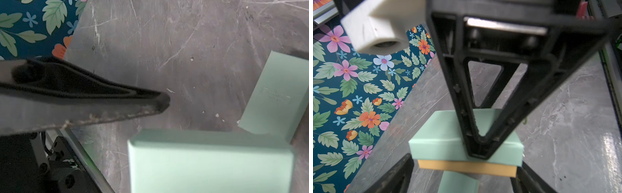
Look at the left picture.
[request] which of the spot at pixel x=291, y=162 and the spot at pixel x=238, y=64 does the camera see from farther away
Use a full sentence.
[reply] Between the spot at pixel x=291, y=162 and the spot at pixel x=238, y=64, the greater distance from the camera belongs to the spot at pixel x=238, y=64.
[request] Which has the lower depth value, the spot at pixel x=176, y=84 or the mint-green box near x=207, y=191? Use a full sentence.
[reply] Between the spot at pixel x=176, y=84 and the mint-green box near x=207, y=191, the lens is nearest to the mint-green box near x=207, y=191.
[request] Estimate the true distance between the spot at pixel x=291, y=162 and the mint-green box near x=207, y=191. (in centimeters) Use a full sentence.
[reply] In the real scene, the spot at pixel x=291, y=162 and the mint-green box near x=207, y=191 are separated by 2.7 cm, point to point.
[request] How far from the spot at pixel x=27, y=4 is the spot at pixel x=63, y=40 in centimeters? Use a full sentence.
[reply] From the spot at pixel x=63, y=40 to the spot at pixel x=27, y=4 it is 10.1 cm.
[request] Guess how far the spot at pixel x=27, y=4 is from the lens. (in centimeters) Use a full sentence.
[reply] Relative to the camera, the spot at pixel x=27, y=4 sits at a depth of 63.9 cm.
